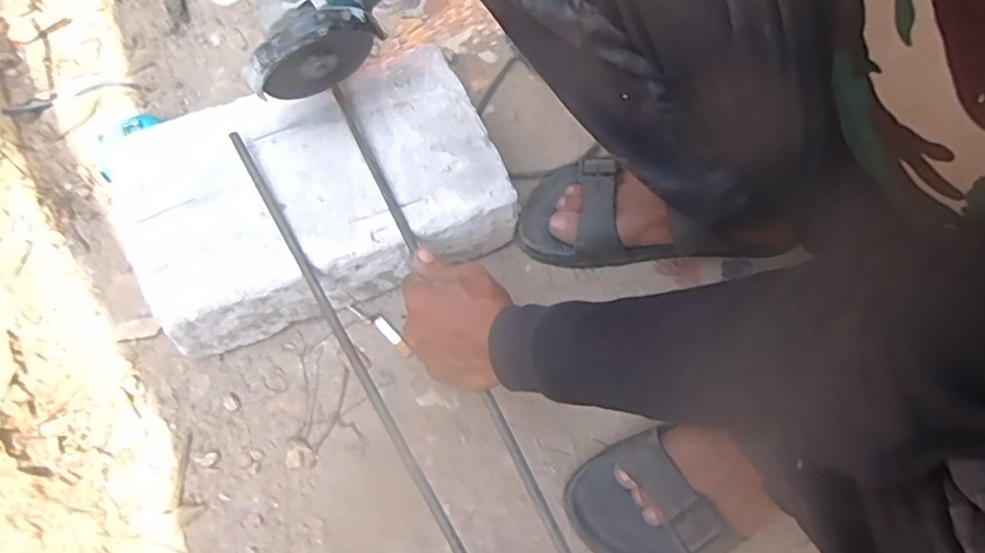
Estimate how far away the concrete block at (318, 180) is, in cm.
58.5
